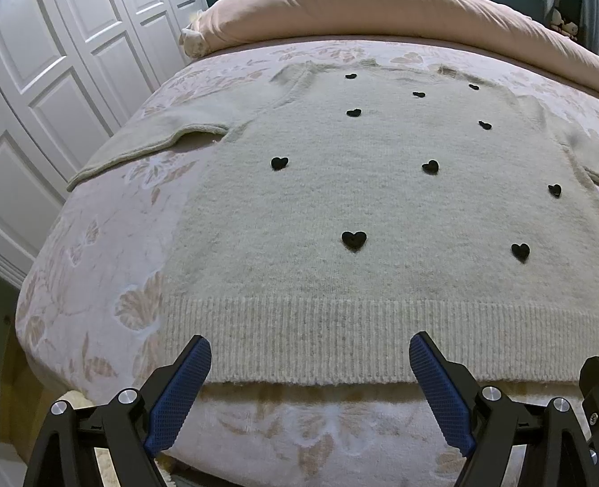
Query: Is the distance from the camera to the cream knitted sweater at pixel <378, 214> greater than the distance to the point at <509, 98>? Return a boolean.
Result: False
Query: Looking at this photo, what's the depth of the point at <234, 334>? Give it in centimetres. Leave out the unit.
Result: 20.6
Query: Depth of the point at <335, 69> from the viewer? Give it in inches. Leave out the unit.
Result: 18.3
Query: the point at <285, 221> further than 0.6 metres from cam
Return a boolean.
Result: False
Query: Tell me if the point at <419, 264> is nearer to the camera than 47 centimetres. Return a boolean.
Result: True
